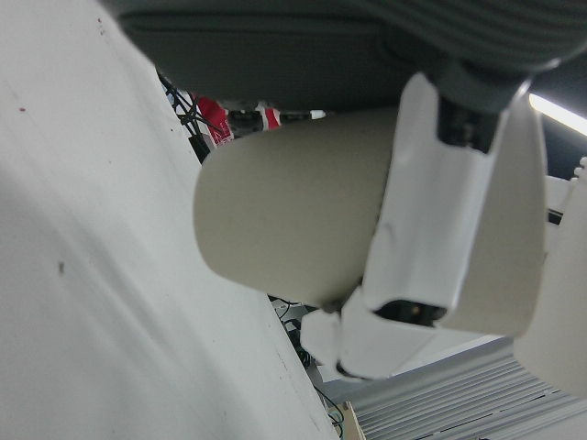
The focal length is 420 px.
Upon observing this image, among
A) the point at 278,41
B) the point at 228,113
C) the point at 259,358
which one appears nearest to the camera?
the point at 278,41

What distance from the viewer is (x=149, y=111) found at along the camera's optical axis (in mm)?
474

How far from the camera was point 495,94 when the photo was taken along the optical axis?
0.07 m

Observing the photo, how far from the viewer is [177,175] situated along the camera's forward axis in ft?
1.61

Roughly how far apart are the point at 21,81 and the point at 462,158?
268mm

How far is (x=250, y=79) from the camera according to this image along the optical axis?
0.09 m

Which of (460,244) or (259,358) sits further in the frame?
(259,358)

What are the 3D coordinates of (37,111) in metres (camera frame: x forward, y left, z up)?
(0.253, 0.154, 0.064)

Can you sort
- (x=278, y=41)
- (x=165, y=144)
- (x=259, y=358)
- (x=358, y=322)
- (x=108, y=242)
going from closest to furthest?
(x=278, y=41) → (x=358, y=322) → (x=108, y=242) → (x=165, y=144) → (x=259, y=358)

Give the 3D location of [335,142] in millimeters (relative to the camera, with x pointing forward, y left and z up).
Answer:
(107, -10, 19)

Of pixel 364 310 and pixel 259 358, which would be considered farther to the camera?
pixel 259 358

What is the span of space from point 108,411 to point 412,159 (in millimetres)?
216

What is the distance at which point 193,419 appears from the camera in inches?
12.21

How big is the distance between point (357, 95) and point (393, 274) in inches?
1.54

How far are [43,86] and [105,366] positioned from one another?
0.18 m

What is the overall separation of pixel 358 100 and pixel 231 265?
5.9 cm

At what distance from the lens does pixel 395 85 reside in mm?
87

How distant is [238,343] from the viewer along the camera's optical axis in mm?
493

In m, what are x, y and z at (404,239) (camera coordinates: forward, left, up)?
(0.079, -0.020, -0.004)

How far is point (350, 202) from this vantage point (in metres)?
0.10

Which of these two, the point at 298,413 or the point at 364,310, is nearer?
the point at 364,310

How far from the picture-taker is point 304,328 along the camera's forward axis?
0.400ft

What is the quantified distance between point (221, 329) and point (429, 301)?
0.40 meters
